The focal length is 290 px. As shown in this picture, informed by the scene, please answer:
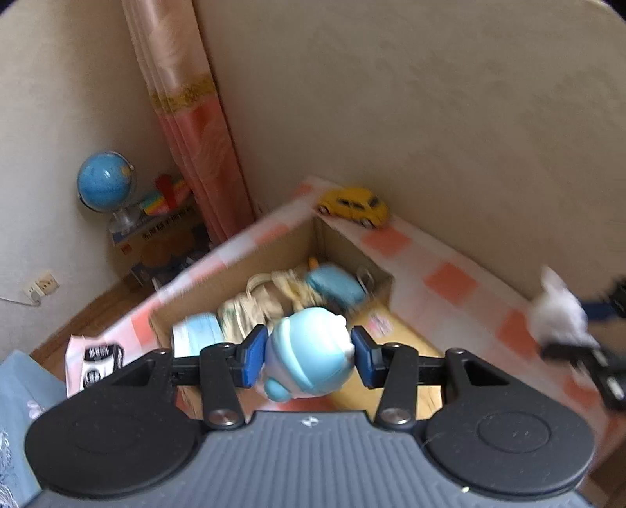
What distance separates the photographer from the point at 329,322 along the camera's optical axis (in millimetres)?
130

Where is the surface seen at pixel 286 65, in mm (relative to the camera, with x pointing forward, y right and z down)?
(423, -41, -343)

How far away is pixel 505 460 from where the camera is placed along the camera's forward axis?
0.04m

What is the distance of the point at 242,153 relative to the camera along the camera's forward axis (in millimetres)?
778

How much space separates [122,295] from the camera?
1121 mm

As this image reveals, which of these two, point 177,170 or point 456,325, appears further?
point 177,170

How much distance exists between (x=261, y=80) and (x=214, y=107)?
23.1cm

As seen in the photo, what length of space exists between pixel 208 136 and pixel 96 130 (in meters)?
0.52

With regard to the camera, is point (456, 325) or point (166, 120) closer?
point (456, 325)

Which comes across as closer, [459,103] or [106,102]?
[459,103]

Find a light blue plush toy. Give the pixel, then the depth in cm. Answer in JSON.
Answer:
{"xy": [306, 354], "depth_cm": 12.1}

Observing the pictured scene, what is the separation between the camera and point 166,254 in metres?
0.96

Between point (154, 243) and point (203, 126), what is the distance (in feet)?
1.50

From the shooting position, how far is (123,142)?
85.4 centimetres

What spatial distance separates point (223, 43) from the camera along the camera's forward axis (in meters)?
0.51

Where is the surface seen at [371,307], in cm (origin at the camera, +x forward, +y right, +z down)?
(26.3, 5.7, 4.1)

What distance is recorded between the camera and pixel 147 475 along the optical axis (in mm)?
37

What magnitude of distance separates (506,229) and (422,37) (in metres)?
0.24
